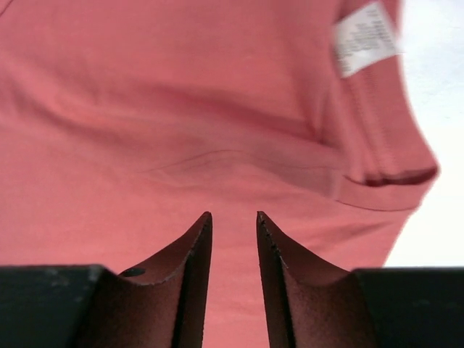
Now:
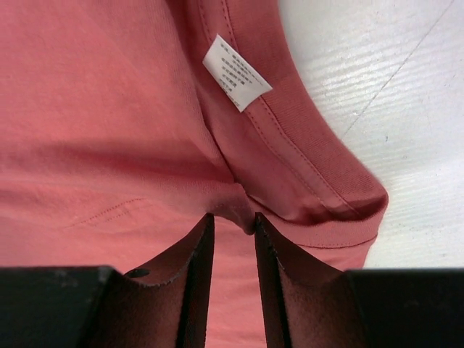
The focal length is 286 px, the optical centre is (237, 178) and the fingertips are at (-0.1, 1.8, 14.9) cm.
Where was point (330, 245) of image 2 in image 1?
[384, 208]
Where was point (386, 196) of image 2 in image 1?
[436, 168]
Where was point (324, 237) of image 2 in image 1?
[381, 200]
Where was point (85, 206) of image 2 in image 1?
[170, 152]
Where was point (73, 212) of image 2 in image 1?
[156, 157]
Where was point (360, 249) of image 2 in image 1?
[406, 215]
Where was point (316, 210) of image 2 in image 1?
[376, 176]
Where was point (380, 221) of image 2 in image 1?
[424, 191]
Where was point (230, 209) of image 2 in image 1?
[309, 171]
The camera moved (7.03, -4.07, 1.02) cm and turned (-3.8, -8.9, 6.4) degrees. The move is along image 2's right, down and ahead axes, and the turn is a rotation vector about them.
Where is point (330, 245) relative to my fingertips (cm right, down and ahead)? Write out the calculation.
Match in image 1: (384, 208)
Lens distortion: small
Without the rotation = (384, 208) rotated by (3.8, 8.9, -6.4) degrees = (447, 170)
Parallax in x = 447 − 330 = 117 px
Pixels from centre = 447 − 237 = 210 px
Depth = (focal length × move right − pixels from centre × move ahead) / parallax = (286 × 7.03 − 210 × 1.02) / 117 = (2010.58 − 214.2) / 117 = 1796.38 / 117 = 15.4 cm
Right of the camera = (x − centre x) × depth / focal length = (330 − 237) × 15.4 / 286 = 5.0 cm
Down from the camera = (y − centre y) × depth / focal length = (245 − 178) × 15.4 / 286 = 3.6 cm
Offset = (right, down, depth) − fingertips = (5.0, 3.6, 15.4) − (-0.1, 1.8, 14.9) = (5.1, 1.8, 0.5) cm
Between the fingers? no
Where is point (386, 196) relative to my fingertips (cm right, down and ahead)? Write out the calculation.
Match in image 1: (436, 168)
Lens distortion: small
Without the rotation = (436, 168) rotated by (3.8, 8.9, -6.4) degrees = (509, 118)
Parallax in x = 509 − 386 = 123 px
Pixels from centre = 509 − 237 = 272 px
Depth = (focal length × move right − pixels from centre × move ahead) / parallax = (286 × 7.03 − 272 × 1.02) / 123 = (2010.58 − 277.44) / 123 = 1733.14 / 123 = 14.1 cm
Right of the camera = (x − centre x) × depth / focal length = (386 − 237) × 14.1 / 286 = 7.3 cm
Down from the camera = (y − centre y) × depth / focal length = (196 − 178) × 14.1 / 286 = 0.9 cm
Offset = (right, down, depth) − fingertips = (7.3, 0.9, 14.1) − (-0.1, 1.8, 14.9) = (7.4, -0.9, -0.8) cm
Between the fingers? no
